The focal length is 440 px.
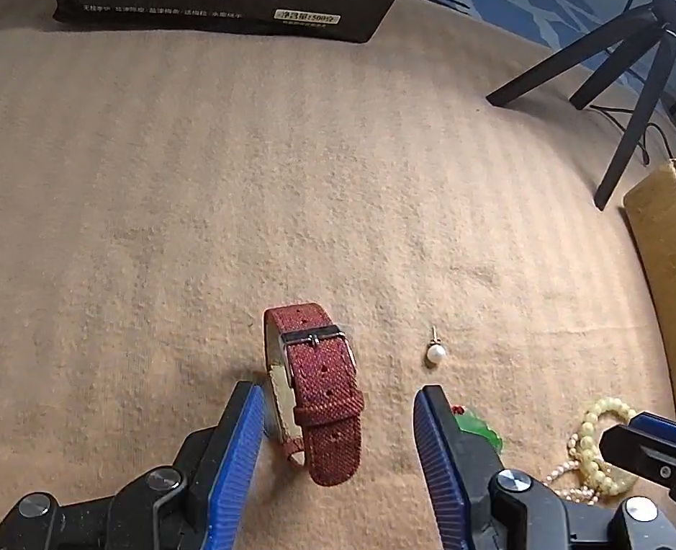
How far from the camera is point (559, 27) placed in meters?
0.52

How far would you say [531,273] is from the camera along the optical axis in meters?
0.24

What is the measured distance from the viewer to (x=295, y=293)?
0.19 metres

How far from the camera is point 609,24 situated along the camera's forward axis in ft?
0.80

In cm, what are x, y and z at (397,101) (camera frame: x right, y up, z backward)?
(3.9, 11.4, -27.7)

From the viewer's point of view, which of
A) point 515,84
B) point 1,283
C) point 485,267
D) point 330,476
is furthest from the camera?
point 515,84

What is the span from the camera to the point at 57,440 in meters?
0.13

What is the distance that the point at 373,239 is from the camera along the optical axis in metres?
0.22

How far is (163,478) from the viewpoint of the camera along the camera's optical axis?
0.08 meters

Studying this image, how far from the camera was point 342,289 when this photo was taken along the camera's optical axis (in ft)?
0.66

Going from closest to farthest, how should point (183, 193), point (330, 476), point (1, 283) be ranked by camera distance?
point (330, 476) < point (1, 283) < point (183, 193)

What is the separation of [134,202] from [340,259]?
0.327ft

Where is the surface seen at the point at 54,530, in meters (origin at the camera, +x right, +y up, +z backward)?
(-0.053, -0.047, -0.060)

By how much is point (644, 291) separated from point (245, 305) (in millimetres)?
285

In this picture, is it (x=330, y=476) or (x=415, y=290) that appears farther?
(x=415, y=290)

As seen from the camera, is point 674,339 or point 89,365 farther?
point 674,339

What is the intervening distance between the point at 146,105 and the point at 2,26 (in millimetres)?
157

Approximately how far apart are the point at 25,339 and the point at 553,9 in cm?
78.4

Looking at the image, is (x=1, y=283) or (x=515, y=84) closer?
(x=1, y=283)

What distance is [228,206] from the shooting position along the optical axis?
0.20 metres

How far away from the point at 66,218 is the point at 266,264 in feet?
0.32

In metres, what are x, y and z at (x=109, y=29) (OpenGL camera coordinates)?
(-0.151, 0.163, -0.234)
